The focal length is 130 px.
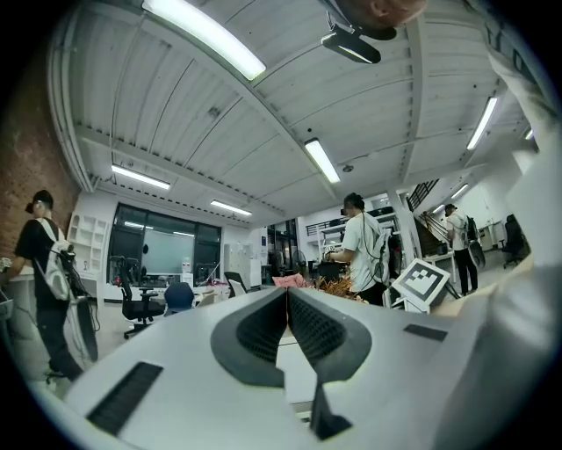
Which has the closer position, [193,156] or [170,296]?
[170,296]

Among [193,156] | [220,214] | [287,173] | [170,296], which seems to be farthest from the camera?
[220,214]

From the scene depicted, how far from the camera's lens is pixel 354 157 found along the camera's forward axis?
2.266m

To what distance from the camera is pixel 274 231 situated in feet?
16.482

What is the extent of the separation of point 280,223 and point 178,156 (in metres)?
3.848

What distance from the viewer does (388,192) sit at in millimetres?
3015

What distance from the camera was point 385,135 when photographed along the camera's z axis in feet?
5.531

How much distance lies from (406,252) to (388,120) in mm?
2772

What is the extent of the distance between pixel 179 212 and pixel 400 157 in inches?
235.60

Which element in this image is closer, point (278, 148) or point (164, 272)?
point (278, 148)

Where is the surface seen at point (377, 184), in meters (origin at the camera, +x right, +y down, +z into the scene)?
(2.575, -1.090, 3.177)

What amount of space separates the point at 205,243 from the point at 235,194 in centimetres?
222.5

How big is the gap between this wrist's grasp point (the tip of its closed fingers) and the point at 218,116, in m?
2.102

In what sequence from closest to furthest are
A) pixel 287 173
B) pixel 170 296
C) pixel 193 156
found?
pixel 170 296 < pixel 193 156 < pixel 287 173

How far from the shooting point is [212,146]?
1797 mm

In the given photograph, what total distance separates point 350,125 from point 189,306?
141.02 inches

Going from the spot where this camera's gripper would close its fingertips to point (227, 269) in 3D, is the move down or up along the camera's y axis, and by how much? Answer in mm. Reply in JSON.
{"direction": "down", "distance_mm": 1446}

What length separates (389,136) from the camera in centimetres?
169.3

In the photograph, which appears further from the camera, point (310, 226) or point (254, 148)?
point (310, 226)

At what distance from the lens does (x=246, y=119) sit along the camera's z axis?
147.7 centimetres

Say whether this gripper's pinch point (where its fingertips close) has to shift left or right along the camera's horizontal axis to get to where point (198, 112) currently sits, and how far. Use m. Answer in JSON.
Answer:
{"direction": "left", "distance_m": 1.107}

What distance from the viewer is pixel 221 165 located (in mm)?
2253

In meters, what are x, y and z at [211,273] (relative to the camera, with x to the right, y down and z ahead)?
(-2.507, 1.731, 4.039)

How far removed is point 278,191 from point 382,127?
256.5cm

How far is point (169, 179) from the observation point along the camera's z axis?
2323 mm

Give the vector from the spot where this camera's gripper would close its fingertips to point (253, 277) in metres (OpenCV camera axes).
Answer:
(-1.167, 1.959, 4.549)

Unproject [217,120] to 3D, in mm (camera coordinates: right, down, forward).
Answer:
(-902, -1377, 1406)
